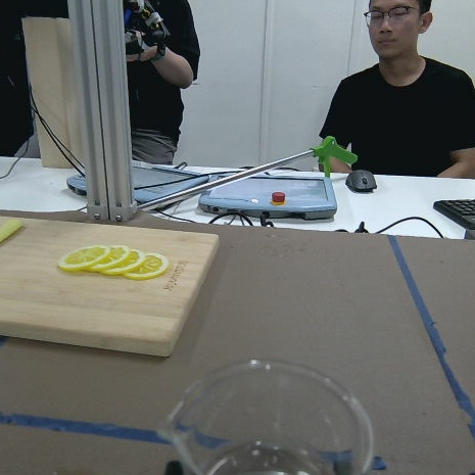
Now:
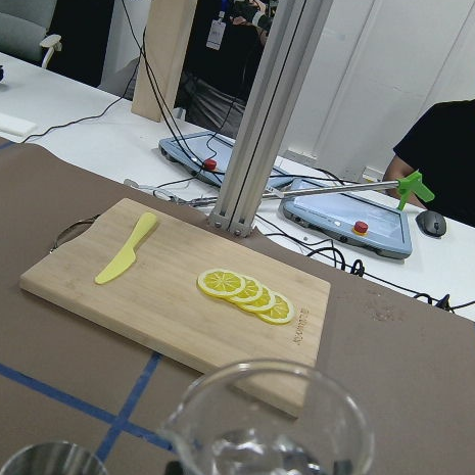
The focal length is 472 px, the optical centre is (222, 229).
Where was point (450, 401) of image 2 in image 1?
[356, 305]
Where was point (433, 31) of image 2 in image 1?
[329, 24]
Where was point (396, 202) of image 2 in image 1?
[321, 173]
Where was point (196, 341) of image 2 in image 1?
[44, 312]
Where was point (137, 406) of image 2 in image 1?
out of view
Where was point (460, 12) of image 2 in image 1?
[347, 0]
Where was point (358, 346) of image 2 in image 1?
[249, 282]
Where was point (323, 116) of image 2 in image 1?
[257, 133]
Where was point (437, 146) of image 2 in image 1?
[356, 117]
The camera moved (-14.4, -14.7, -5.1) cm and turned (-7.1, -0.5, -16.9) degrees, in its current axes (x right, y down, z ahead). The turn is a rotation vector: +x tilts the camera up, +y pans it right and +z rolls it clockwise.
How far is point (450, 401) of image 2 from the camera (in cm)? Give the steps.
Match in image 1: (356, 305)
Lens distortion: small
Without the rotation = (356, 305) rotated by (7.1, 0.5, 16.9) degrees = (339, 282)
Disparity in y = 282 - 401 = -119 px
Pixels from centre = 282 - 229 = 53 px
Depth = (focal length * move down - pixels from centre * move ahead) / disparity = (472 * (-14.7) - 53 * (-5.1)) / (-119) = (-6938.4 - (-270.3)) / (-119) = -6668.1 / (-119) = 56.0 cm
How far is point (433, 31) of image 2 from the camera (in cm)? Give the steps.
Match in image 1: (329, 24)
Lens distortion: small
Without the rotation = (329, 24) rotated by (7.1, 0.5, 16.9) degrees = (407, -5)
Disparity in y = -5 - 31 = -36 px
Pixels from centre = -5 - 229 = -234 px
Depth = (focal length * move down - pixels from centre * move ahead) / disparity = (472 * (-14.7) - (-234) * (-5.1)) / (-36) = (-6938.4 - 1193.4) / (-36) = -8131.8 / (-36) = 225.9 cm
